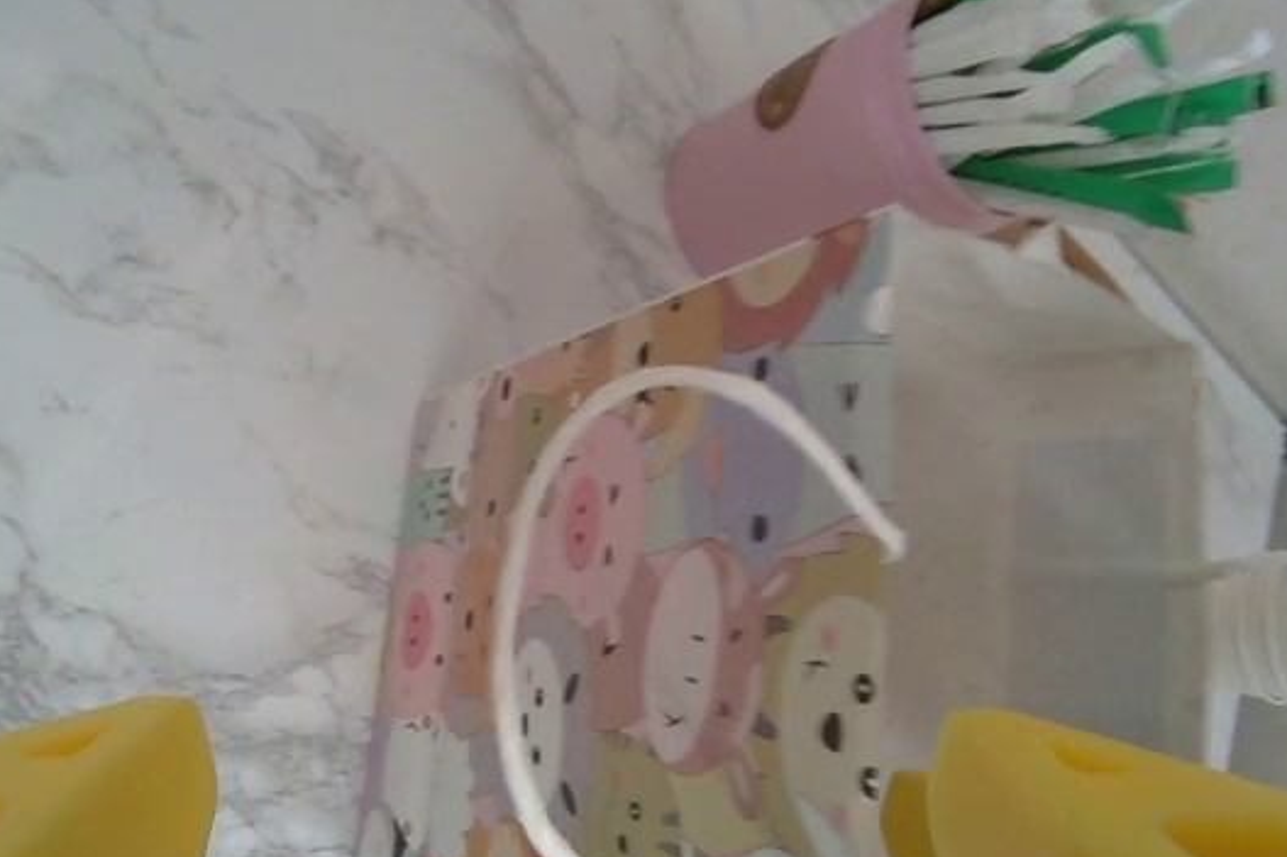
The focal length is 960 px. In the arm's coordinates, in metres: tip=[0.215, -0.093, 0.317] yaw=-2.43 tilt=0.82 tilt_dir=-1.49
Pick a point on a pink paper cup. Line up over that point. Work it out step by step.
Pink paper cup: at (802, 155)
Going straight down, the gripper lands at: (134, 618)
Error right in the picture ≈ 0.246 m
Error up in the picture ≈ 0.205 m
Picture right, in the arm's axes = (cos(yaw), sin(yaw)) = (cos(-2.43), sin(-2.43)) = (-0.757, -0.653)
Picture up, in the arm's axes = (-sin(yaw), cos(yaw)) = (0.653, -0.757)
Move = error right × picture right + error up × picture up = 0.246 × (-0.757, -0.653) + 0.205 × (0.653, -0.757) = (-0.052, -0.316) m
New position = tip + move = (0.215, -0.093) + (-0.052, -0.316) = (0.163, -0.409) m
Length of the move = √((-0.052)² + (-0.316)²) = 0.320 m
Lined up already (within 0.02 m)? 0.320 ≥ 0.02, so no
